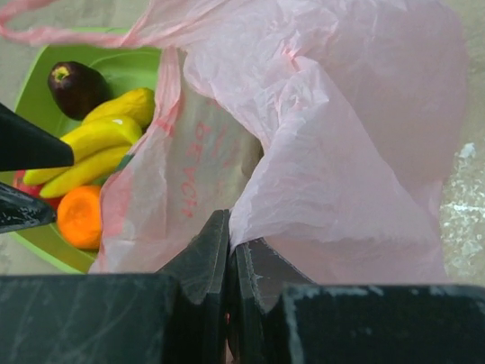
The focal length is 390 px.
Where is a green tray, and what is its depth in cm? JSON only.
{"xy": [128, 67], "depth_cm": 53.8}
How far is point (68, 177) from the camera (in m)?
0.481
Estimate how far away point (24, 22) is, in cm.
70.6
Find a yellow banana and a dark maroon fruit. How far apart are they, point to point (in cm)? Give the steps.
Yellow banana: pixel (99, 165), depth ≈ 47.7 cm
Dark maroon fruit: pixel (77, 85), depth ≈ 49.6 cm
Gap in the image plane ≈ 10.7 cm
Depth gap = 49.6 - 47.7 = 1.9 cm
Total distance = sqrt(gap in the image plane^2 + depth gap^2) = sqrt(10.7^2 + 1.9^2) = 10.9 cm
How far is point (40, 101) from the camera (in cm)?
54.2
